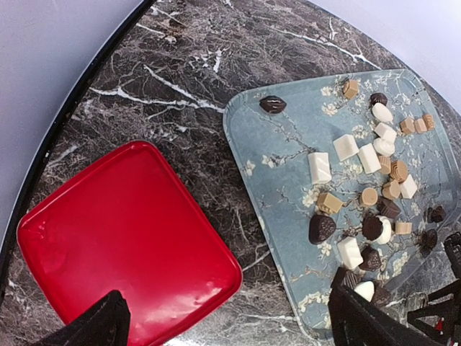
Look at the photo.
my fingertips and the dark heart-shaped chocolate seen at (370, 255): how far apart? Roughly is fine.
About 240 millimeters from the dark heart-shaped chocolate seen at (370, 255).

